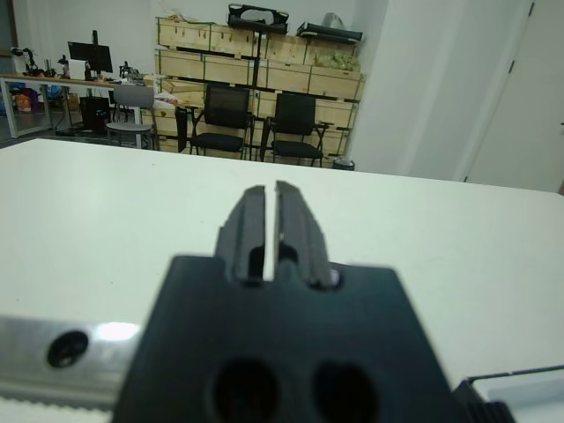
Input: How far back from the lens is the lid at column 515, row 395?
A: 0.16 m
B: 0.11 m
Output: A
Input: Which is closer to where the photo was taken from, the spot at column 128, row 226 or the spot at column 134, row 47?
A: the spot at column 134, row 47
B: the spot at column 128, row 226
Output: B
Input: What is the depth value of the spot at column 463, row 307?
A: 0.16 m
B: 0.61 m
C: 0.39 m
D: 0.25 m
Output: D
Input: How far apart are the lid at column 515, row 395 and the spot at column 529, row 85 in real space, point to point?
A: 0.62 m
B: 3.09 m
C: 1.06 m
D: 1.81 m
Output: B
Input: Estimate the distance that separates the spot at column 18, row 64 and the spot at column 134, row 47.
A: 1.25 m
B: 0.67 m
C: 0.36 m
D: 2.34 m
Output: A
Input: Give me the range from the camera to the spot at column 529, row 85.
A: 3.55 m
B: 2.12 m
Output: B
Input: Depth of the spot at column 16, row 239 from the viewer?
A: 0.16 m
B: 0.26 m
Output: B
